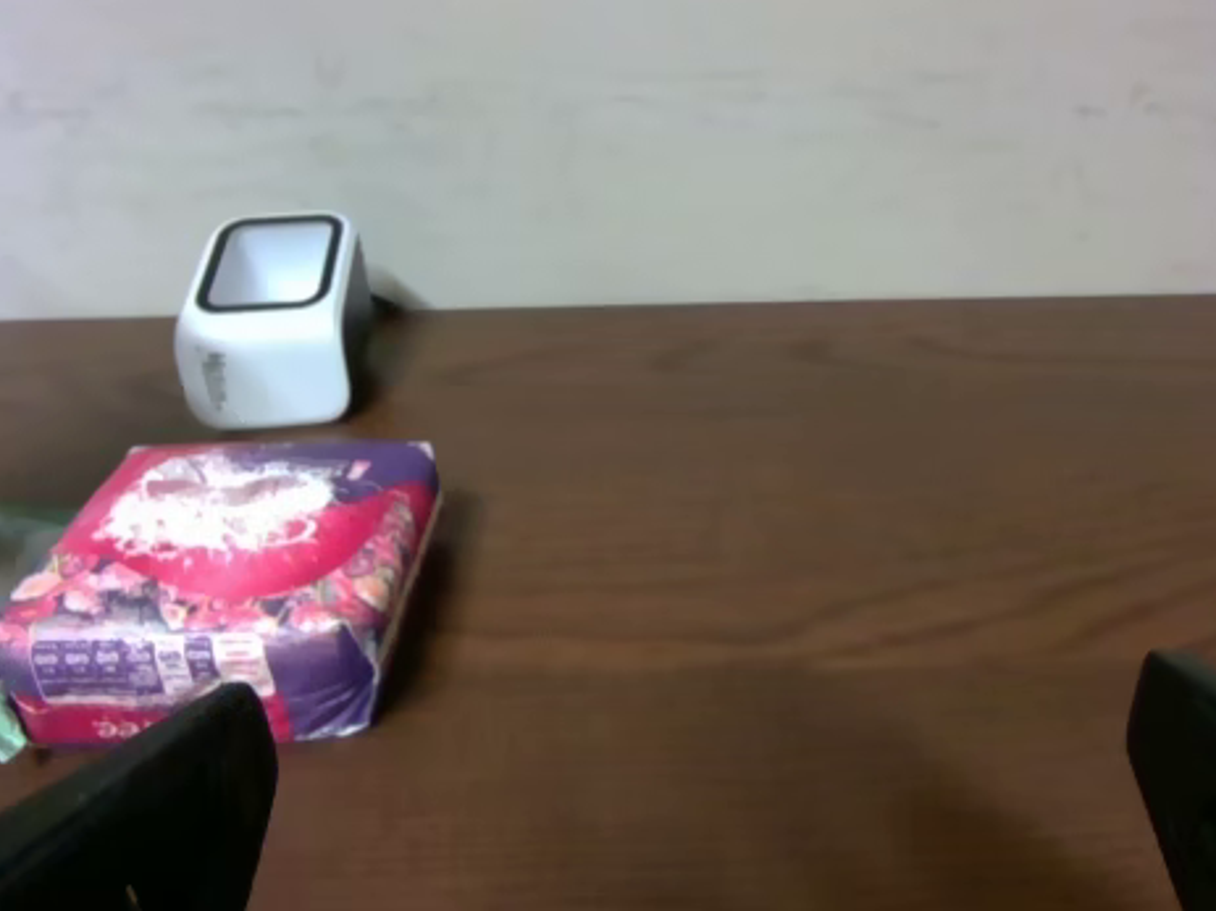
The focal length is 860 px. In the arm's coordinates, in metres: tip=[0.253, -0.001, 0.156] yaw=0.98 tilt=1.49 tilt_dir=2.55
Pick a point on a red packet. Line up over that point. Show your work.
Red packet: at (219, 592)
Where the gripper would land: below the picture
Offset right in the picture ≈ -0.153 m
Offset up in the picture ≈ 0.150 m
Picture right, in the arm's axes = (cos(yaw), sin(yaw)) = (cos(0.98), sin(0.98)) = (0.557, 0.830)
Picture up, in the arm's axes = (-sin(yaw), cos(yaw)) = (-0.830, 0.557)
Move = offset right × picture right + offset up × picture up = -0.153 × (0.557, 0.830) + 0.150 × (-0.830, 0.557) = (-0.210, -0.043) m
New position = tip + move = (0.253, -0.001) + (-0.210, -0.043) = (0.043, -0.044) m
Distance to move = √((-0.210)² + (-0.043)²) = 0.214 m
Lined up before the move (within 0.02 m)? 0.214 ≥ 0.02, so no
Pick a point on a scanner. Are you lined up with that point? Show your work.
Scanner: at (271, 313)
Where the gripper would land: below the picture
Offset right in the picture ≈ -0.220 m
Offset up in the picture ≈ 0.359 m
Picture right, in the arm's axes = (cos(yaw), sin(yaw)) = (cos(0.98), sin(0.98)) = (0.557, 0.830)
Picture up, in the arm's axes = (-sin(yaw), cos(yaw)) = (-0.830, 0.557)
Move = offset right × picture right + offset up × picture up = -0.220 × (0.557, 0.830) + 0.359 × (-0.830, 0.557) = (-0.421, 0.017) m
New position = tip + move = (0.253, -0.001) + (-0.421, 0.017) = (-0.168, 0.016) m
Distance to move = √((-0.421)² + 0.017²) = 0.421 m
Lined up (within 0.02 m)? 0.421 ≥ 0.02, so no
